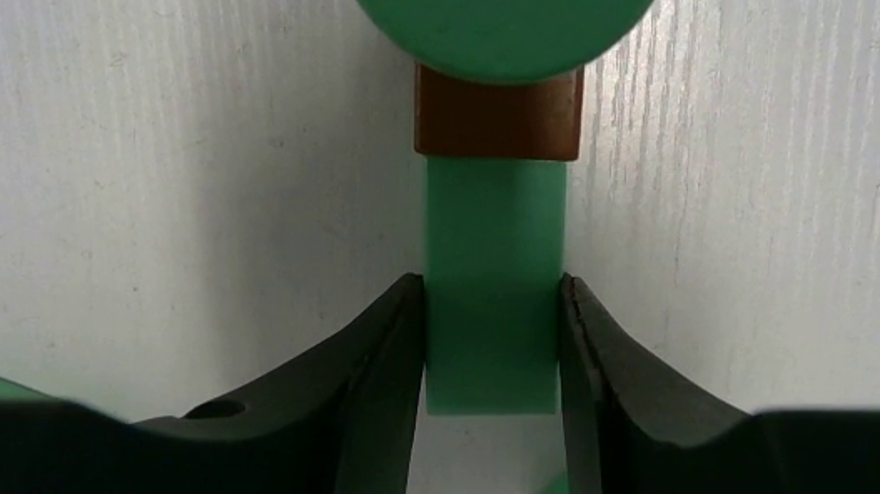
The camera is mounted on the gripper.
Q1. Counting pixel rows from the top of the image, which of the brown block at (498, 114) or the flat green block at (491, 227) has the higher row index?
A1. the flat green block

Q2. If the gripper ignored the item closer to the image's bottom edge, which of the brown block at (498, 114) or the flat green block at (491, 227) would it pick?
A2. the brown block

